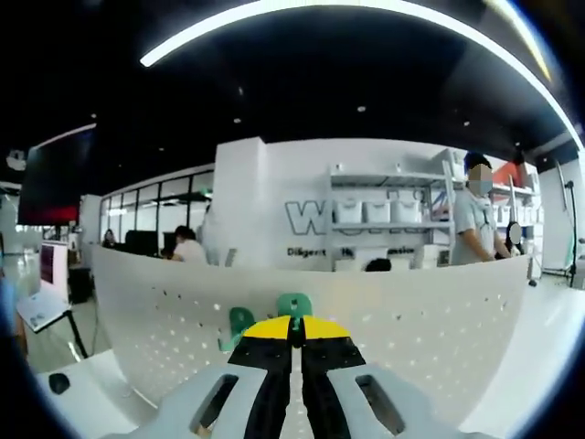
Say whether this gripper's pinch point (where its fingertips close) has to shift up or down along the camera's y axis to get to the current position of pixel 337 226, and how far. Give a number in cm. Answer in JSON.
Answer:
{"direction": "up", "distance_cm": 5.6}

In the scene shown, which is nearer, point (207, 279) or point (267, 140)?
point (207, 279)

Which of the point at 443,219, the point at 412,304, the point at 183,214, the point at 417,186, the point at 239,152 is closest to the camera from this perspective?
the point at 412,304

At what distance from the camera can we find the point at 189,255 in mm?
1928

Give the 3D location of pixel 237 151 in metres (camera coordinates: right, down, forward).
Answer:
(-0.878, -1.120, 2.648)

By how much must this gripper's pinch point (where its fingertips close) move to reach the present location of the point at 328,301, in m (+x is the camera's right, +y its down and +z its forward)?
(0.013, 0.001, 0.010)

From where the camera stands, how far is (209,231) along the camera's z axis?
249.1 cm

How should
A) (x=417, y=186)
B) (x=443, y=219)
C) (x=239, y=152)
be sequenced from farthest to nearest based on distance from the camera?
(x=239, y=152), (x=417, y=186), (x=443, y=219)

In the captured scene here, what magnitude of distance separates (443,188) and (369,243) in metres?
1.422

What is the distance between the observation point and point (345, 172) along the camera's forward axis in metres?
1.994

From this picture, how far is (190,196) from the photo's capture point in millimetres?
3577

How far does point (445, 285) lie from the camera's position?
4.71 inches

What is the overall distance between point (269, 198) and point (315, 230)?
0.819 metres

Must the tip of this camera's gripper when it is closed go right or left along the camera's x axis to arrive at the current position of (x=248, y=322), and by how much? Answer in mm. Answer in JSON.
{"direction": "left", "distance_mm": 53}

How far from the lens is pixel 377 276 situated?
13.3 cm

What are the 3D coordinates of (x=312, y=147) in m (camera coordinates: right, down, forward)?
(0.236, -1.159, 2.686)

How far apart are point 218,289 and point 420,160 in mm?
3086

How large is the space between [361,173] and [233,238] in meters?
1.826

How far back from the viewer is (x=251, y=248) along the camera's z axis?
8.242ft

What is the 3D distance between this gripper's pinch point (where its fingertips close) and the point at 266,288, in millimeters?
41

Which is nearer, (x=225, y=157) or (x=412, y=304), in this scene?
(x=412, y=304)

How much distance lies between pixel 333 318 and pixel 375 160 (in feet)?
9.141

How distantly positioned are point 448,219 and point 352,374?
8.198ft

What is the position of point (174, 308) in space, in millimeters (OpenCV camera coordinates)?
(-133, 90, 167)

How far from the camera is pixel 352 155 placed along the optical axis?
8.400ft

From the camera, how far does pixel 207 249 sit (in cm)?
244.4
